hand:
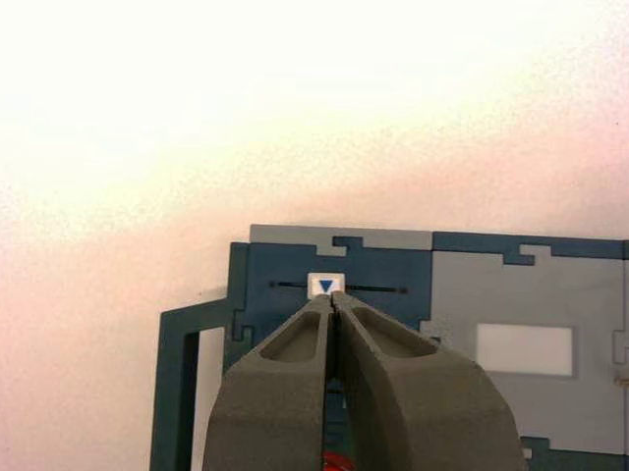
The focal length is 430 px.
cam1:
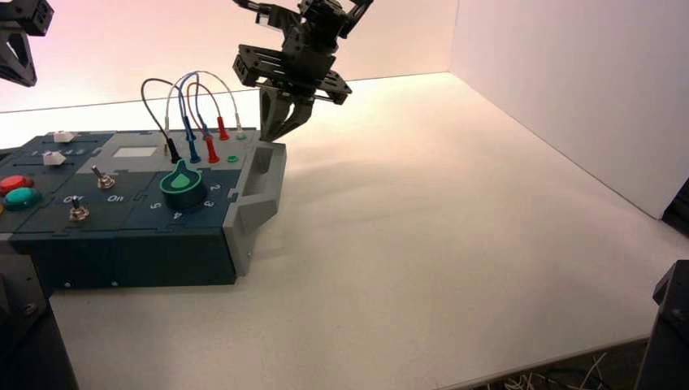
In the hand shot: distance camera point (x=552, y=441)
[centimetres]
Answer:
About 21.7 cm.
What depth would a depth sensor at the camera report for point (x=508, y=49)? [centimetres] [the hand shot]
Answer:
The camera is 32.7 cm from point (x=508, y=49).
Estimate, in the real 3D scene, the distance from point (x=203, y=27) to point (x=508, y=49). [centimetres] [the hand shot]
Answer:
The distance is about 23.8 cm.
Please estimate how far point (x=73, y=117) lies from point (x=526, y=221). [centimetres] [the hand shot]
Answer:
Best guess: 35.8 cm.
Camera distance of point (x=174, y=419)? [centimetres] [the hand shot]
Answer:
Maybe 23.6 cm.
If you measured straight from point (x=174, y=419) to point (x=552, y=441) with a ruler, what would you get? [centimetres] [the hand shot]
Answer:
20.0 cm
